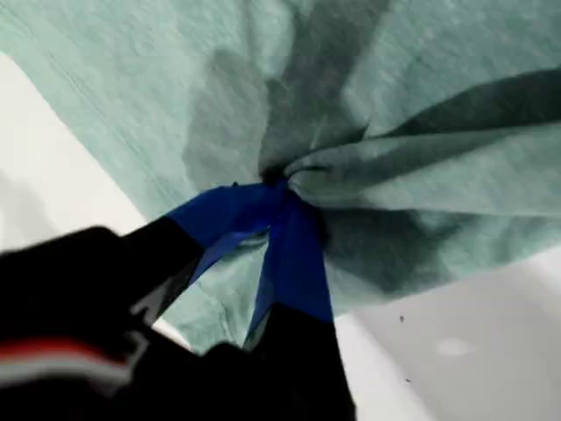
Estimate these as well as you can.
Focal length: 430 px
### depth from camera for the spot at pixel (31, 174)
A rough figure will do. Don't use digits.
Twenty-four centimetres.

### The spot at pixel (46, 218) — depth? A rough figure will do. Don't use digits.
Twenty-five centimetres.

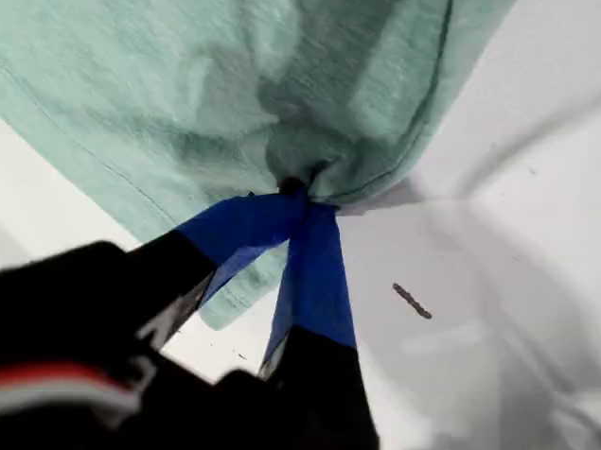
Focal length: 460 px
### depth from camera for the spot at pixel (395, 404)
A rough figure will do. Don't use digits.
Twenty centimetres.

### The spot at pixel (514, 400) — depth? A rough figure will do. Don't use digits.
Seventeen centimetres.

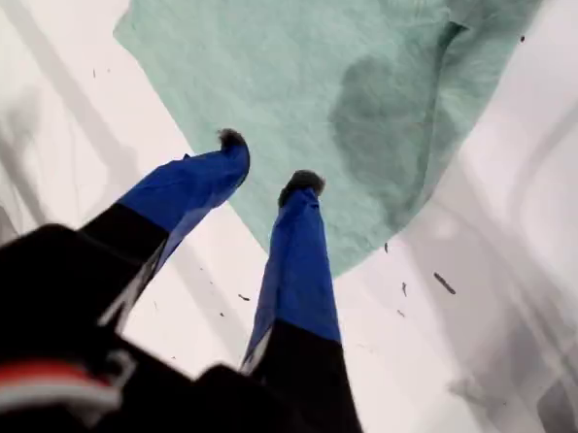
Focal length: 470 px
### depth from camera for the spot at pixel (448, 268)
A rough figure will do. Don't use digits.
Twenty-nine centimetres.

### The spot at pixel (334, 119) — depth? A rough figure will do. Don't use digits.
Thirty centimetres.

